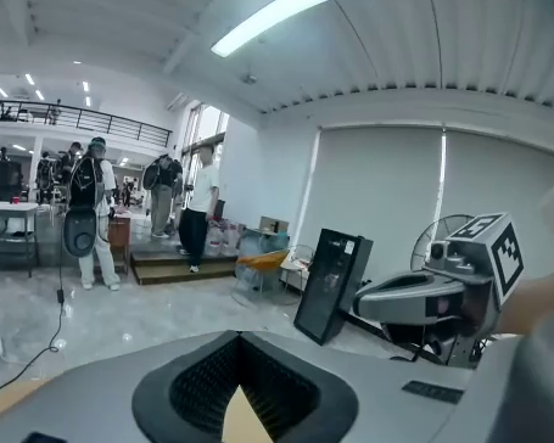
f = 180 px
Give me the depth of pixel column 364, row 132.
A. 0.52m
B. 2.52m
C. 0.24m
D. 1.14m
B
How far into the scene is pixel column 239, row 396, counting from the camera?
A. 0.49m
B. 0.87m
A
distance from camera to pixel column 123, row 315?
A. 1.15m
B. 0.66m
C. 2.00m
A
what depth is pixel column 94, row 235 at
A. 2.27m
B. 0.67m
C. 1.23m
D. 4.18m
C
